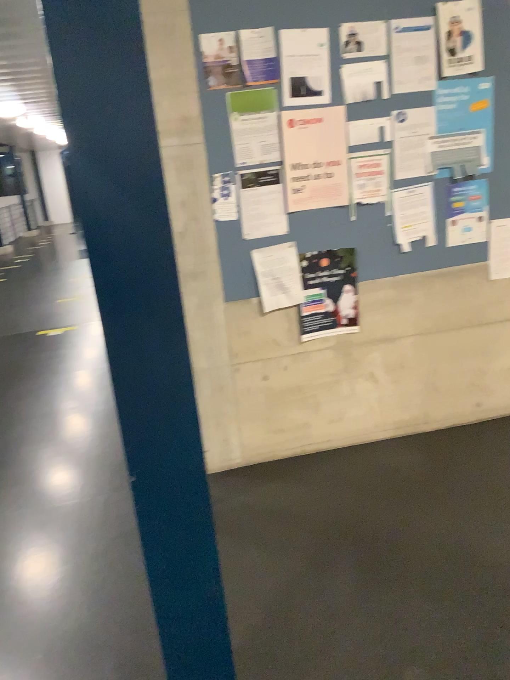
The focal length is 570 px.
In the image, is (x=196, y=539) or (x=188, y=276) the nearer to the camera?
(x=196, y=539)

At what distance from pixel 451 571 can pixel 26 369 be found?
12.2ft

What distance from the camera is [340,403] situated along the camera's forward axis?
2.86m

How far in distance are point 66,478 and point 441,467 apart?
186cm

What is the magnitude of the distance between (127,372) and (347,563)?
1.36 m

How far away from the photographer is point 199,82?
2336 mm

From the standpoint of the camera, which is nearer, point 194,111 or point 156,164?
point 156,164

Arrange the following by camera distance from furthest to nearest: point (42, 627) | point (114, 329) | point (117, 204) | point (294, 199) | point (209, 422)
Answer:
point (209, 422), point (294, 199), point (42, 627), point (114, 329), point (117, 204)

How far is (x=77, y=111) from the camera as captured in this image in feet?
3.23

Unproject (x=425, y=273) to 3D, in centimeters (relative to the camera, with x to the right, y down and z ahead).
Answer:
(83, -29, 275)

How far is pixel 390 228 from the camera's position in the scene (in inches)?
104

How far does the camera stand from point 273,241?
2.56m

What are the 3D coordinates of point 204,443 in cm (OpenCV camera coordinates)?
(-25, 55, 281)

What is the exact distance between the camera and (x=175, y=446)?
3.87 ft

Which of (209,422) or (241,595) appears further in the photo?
(209,422)

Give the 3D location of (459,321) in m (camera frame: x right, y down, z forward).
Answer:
(1.04, -0.06, 2.85)

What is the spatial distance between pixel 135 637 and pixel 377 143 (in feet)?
7.14

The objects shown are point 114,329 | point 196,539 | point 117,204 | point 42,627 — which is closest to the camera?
point 117,204

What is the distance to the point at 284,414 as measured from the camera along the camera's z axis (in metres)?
2.82

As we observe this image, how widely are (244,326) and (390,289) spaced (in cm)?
73

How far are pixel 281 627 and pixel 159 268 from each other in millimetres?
1348

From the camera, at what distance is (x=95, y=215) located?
1.02m

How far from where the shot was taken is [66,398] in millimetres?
3928
